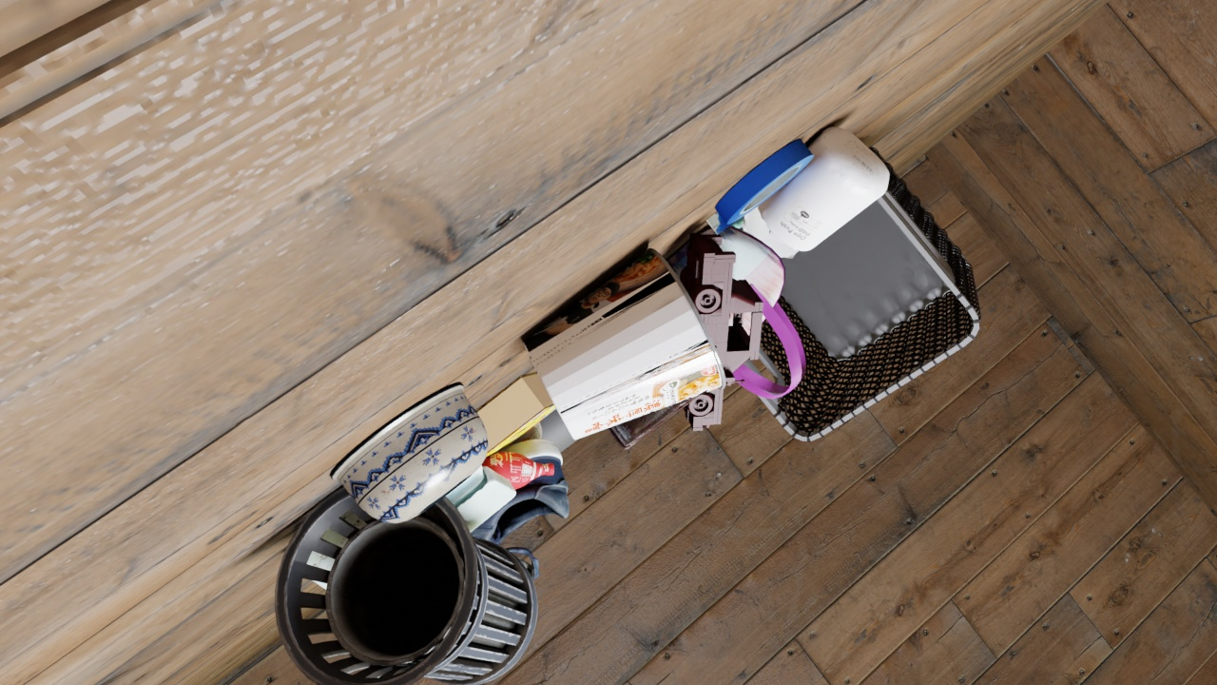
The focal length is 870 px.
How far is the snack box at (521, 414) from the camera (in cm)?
93.4
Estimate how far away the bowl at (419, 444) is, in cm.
64.3
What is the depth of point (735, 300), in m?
0.809
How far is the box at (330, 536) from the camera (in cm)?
86.4
